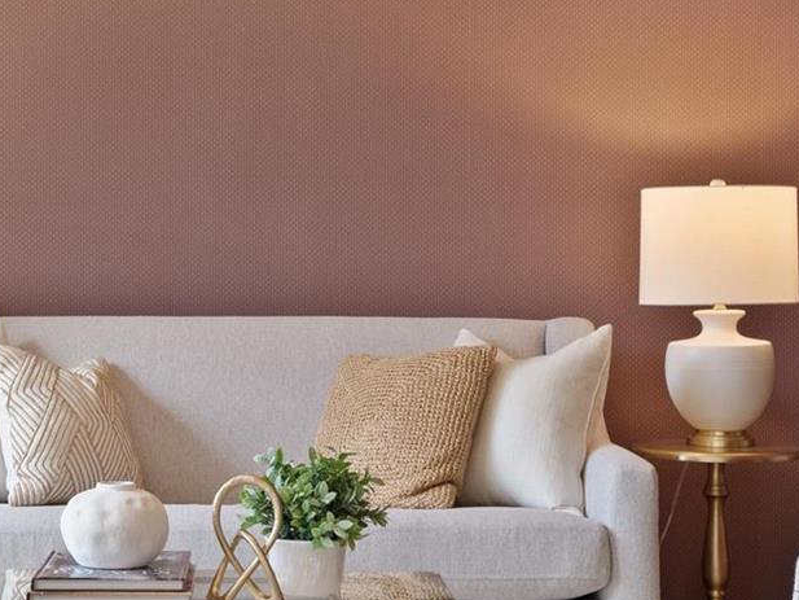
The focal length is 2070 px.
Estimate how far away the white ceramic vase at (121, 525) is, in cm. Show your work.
Endpoints: (59, 525), (169, 526)
Actual span ≈ 19.5 cm
Span in the image = √((169 - 59)² + (526 - 525)²) = 110 px
Depth = focal length × actual span / span in the image = 2070 × 19.5 / 110 = 367.0 cm
